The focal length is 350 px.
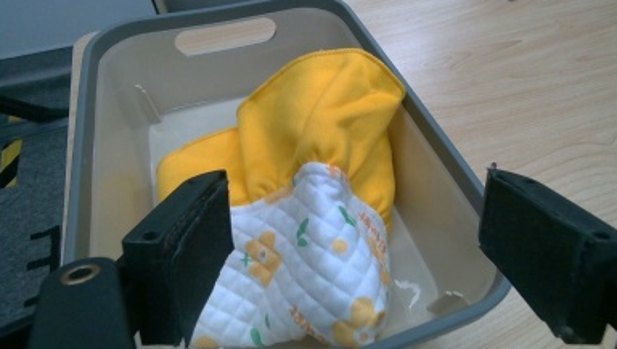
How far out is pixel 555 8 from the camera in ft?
1.438

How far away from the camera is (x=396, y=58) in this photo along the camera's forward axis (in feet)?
1.241

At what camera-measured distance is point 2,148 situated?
3.593ft

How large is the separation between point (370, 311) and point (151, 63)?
0.251m

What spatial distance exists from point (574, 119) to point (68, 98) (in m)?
1.374

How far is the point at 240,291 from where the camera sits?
20.5 centimetres

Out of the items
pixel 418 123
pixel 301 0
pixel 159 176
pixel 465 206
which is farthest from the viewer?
pixel 301 0

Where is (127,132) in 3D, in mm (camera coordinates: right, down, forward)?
(-134, -31, 261)

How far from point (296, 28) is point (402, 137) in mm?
145

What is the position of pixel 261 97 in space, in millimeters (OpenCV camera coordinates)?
(-32, -52, 235)

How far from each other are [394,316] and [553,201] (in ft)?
0.545

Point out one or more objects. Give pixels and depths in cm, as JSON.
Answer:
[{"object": "bin", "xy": [100, 139], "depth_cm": 21.3}, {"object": "oven mitt", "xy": [317, 219], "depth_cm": 17.0}]

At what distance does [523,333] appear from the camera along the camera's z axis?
8.42 inches

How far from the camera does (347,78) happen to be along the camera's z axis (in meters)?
0.194

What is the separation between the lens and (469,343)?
211 millimetres

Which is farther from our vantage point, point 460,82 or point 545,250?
point 460,82

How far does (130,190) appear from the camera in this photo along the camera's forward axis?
236 mm

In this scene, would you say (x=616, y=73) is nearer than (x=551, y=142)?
No
